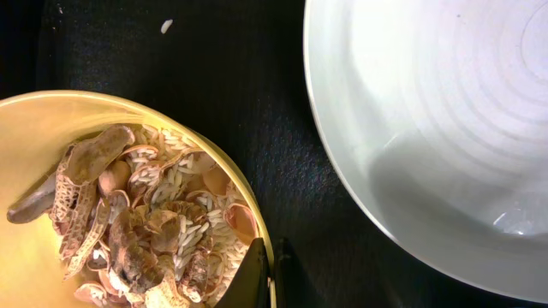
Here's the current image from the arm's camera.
Which object, the spot at pixel (388, 257) or the spot at pixel (340, 121), has more distance to the camera? Return JSON.
Answer: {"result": "spot at pixel (388, 257)"}
Has the spot at pixel (91, 128) got more than 20 cm of space between it and the camera? Return JSON.
Answer: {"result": false}
Camera-to-spot at pixel (186, 257) range? Give it in centimeters. Return JSON.
Answer: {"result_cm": 11.6}
Need depth of the spot at pixel (467, 18) from the camera. Give it in centimeters. Return JSON.
Answer: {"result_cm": 10.4}
